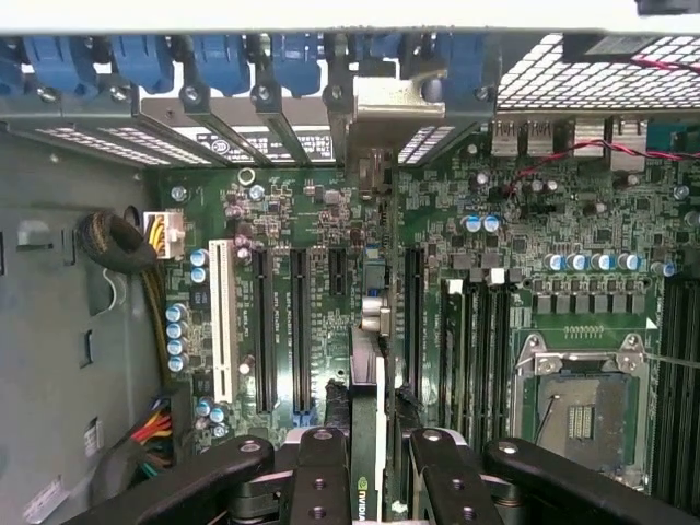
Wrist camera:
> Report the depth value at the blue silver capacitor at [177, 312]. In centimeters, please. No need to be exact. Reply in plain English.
The blue silver capacitor at [177, 312] appears at a camera distance of 23cm.
